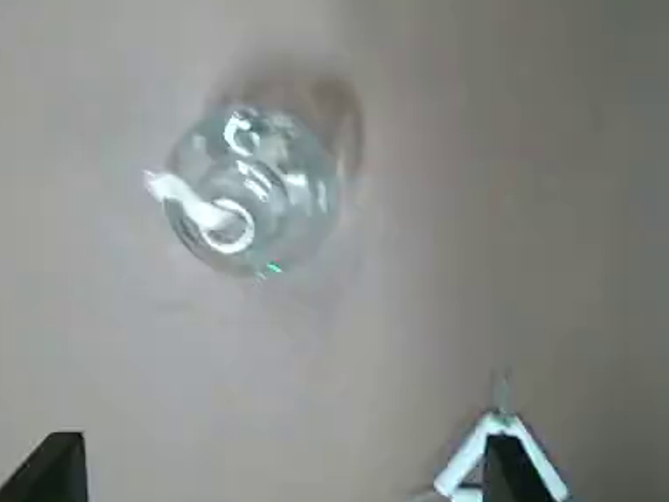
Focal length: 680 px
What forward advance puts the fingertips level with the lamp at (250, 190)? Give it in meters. Around 0.131 m to go.
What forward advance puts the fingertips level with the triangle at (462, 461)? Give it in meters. Around 0.215 m to go.
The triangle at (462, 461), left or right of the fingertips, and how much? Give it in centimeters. About 8.2 cm to the right.
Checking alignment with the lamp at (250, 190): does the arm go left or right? Left, judging by the image.
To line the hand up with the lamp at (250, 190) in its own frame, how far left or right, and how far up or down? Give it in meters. Shift 0.025 m to the left and 0.049 m up.
